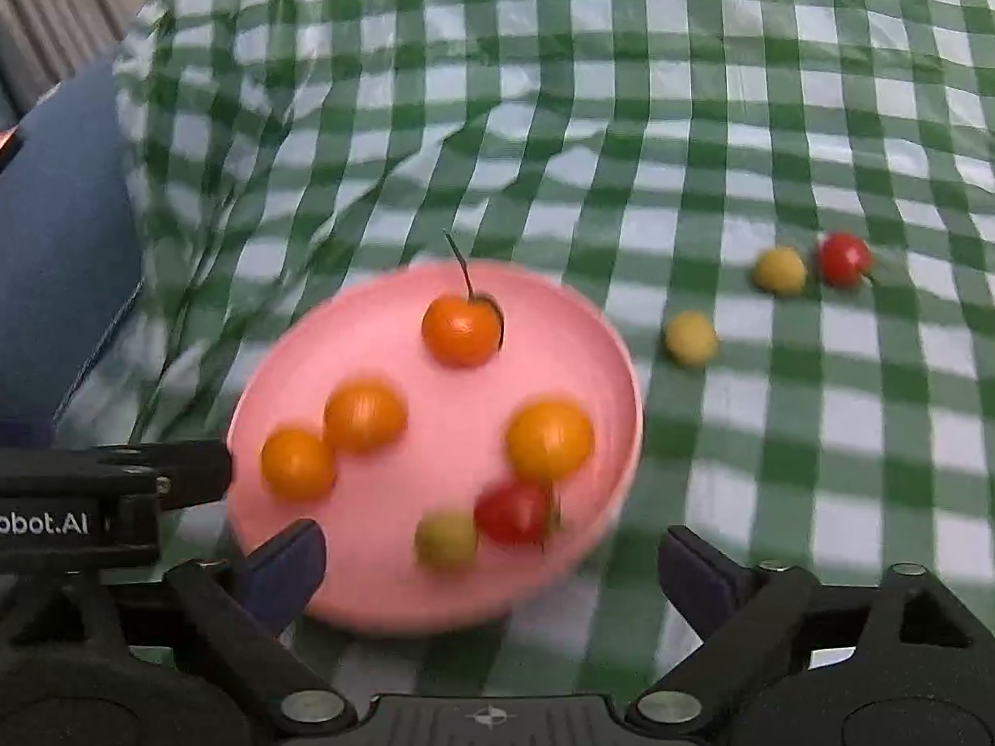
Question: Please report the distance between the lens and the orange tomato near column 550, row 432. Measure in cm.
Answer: Approx. 24.4 cm

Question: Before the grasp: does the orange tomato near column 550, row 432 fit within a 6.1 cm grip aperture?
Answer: Yes

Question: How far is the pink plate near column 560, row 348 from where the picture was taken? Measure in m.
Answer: Approx. 0.297 m

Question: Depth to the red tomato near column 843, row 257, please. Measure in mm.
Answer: Approx. 290 mm

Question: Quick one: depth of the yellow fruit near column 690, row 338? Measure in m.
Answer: Approx. 0.287 m

